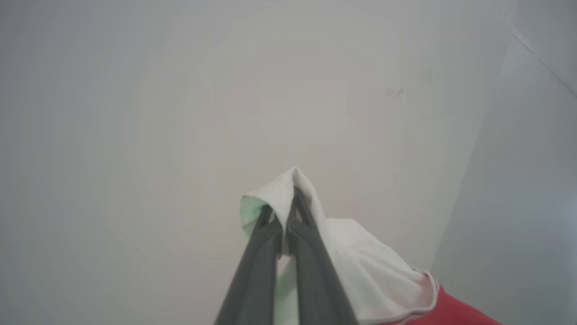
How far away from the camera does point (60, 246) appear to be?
299 mm

